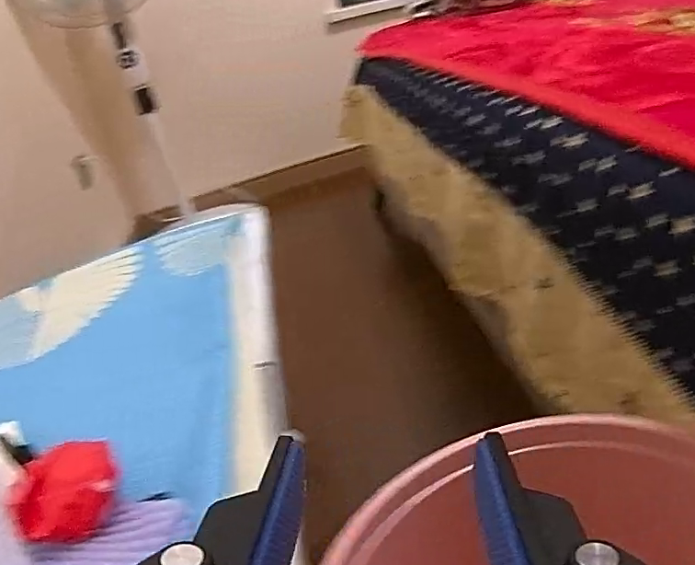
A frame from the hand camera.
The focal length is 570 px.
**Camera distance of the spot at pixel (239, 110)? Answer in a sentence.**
It's about 1.60 meters away.

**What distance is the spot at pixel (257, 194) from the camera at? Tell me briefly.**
Maybe 1.71 meters.

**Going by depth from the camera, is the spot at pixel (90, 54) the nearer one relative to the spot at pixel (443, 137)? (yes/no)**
no

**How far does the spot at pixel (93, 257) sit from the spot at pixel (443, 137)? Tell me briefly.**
Around 1.00 meters.

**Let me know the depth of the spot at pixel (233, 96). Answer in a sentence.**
That's 1.57 meters.

